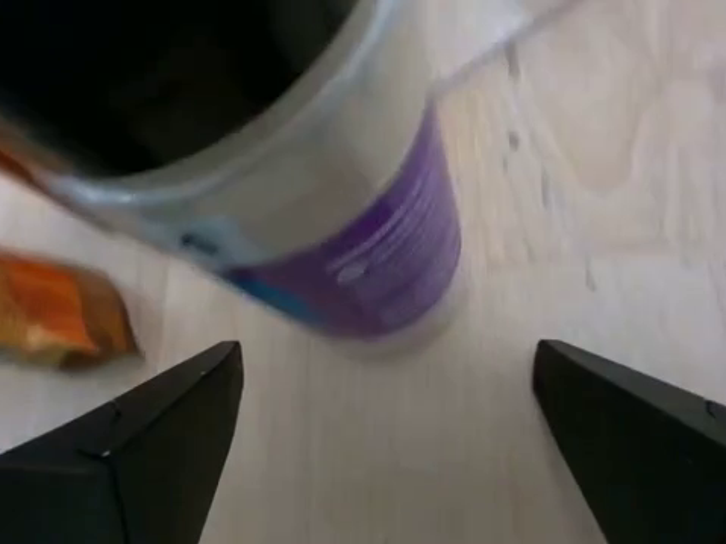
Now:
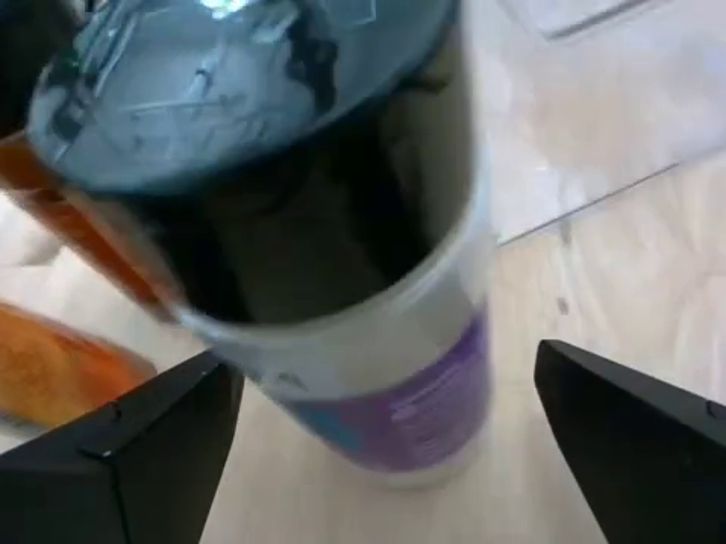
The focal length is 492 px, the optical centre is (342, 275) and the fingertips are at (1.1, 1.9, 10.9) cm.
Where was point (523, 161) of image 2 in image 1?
out of view
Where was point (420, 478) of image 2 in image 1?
[394, 342]
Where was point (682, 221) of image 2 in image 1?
[638, 24]
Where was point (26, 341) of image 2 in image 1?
out of view
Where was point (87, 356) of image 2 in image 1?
[17, 271]
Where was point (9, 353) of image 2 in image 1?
out of view
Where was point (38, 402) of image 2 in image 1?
out of view
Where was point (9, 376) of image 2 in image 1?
out of view
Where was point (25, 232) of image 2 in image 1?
out of view
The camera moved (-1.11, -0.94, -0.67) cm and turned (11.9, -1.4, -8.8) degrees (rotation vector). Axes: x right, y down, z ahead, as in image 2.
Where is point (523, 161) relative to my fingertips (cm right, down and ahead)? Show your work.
In image 1: out of view, so can't triangulate
Depth ≈ 16.8 cm
Right of the camera = (x - centre x) · depth / focal length = (523 - 342) · 16.8 / 492 = 6.2 cm
Down from the camera = (y - centre y) · depth / focal length = (161 - 275) · 16.8 / 492 = -3.9 cm
Offset = (right, down, depth) - fingertips = (6.2, -3.9, 16.8) - (1.1, 1.9, 10.9) = (5.1, -5.8, 5.9) cm
Would the fingertips close on that exact spot? no
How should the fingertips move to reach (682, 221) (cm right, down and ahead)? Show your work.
In image 1: (638, 24)
Lens distortion: small
Without the rotation = (638, 24) rotated by (-11.9, 1.4, 8.8) degrees = (659, 184)
Parallax in y = 184 - 221 = -37 px
Pixels from centre = 184 - 275 = -91 px
Depth = (focal length · move down - pixels from centre · move ahead) / parallax = (492 · (-0.94) - (-91) · (-0.67)) / (-37) = (-462.48 - 60.97) / (-37) = -523.45 / (-37) = 14.1 cm
Right of the camera ≈ 9.9 cm
Down from the camera ≈ -1.6 cm
Offset = (right, down, depth) - fingertips = (9.9, -1.6, 14.1) - (1.1, 1.9, 10.9) = (8.8, -3.5, 3.2) cm
Would the fingertips close on that exact spot? no
